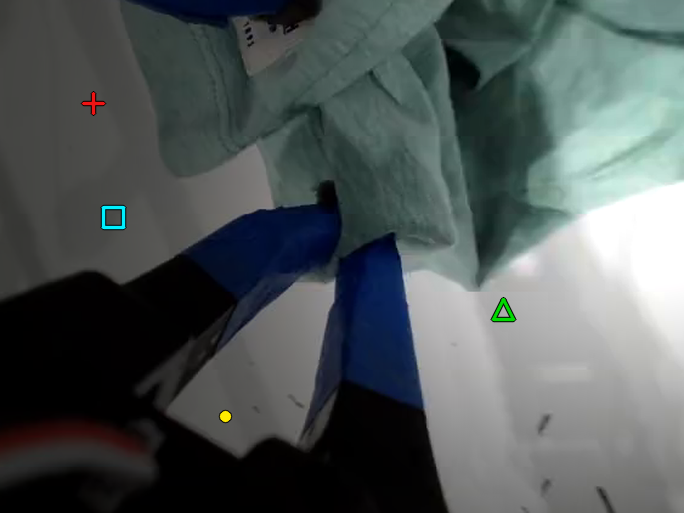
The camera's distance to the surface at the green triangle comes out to 26.9cm.
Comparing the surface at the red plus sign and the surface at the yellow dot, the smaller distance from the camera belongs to the surface at the red plus sign.
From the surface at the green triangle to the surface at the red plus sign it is 24.9cm.
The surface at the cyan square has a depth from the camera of 36.2cm.
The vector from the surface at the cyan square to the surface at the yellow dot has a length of 14.4cm.
